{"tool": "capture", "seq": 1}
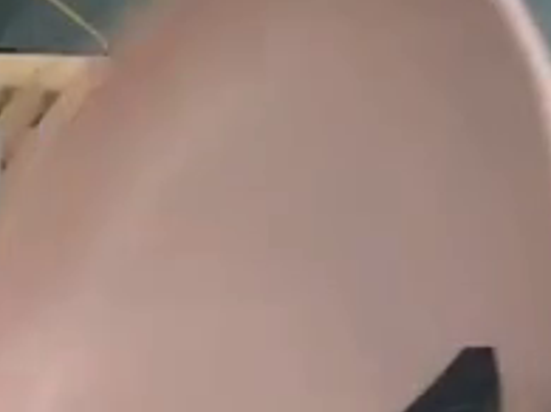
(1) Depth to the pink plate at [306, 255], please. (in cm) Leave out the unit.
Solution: 17.7
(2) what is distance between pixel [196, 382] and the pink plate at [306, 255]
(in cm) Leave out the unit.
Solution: 3.9
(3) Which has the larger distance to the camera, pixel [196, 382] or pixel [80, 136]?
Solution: pixel [80, 136]
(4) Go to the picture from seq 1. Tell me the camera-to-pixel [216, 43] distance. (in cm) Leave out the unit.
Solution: 20.7
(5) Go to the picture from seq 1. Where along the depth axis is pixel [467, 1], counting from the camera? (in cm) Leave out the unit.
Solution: 13.6
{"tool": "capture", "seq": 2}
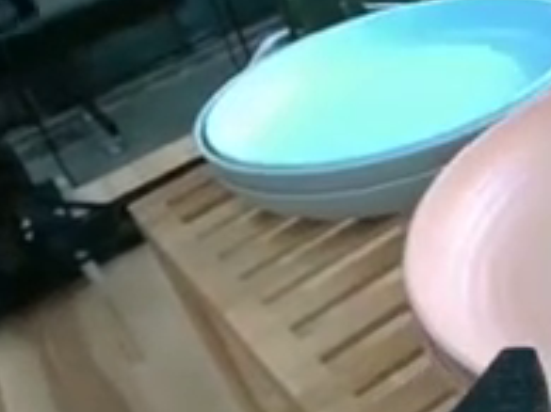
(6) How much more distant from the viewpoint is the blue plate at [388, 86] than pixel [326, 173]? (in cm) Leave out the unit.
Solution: 11.9
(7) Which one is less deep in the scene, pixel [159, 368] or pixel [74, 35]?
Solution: pixel [159, 368]
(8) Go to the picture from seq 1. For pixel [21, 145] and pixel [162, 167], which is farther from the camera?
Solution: pixel [21, 145]
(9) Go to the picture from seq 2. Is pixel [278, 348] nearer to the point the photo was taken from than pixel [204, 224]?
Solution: yes
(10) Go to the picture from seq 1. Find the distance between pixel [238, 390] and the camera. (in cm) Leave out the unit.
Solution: 18.5
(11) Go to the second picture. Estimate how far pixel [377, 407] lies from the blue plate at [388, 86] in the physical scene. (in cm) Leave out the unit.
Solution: 23.2
